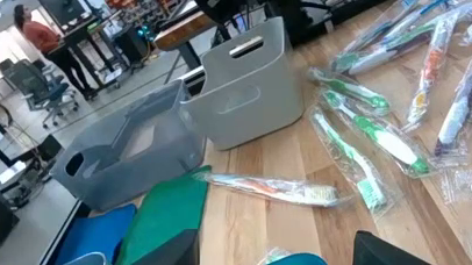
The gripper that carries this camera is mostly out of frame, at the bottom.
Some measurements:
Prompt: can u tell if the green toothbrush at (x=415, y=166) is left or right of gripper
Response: right

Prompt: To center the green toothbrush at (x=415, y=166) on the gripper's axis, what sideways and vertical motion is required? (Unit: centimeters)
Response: right 12 centimeters, down 3 centimeters

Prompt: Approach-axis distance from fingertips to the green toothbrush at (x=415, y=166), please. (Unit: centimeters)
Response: 19 centimeters

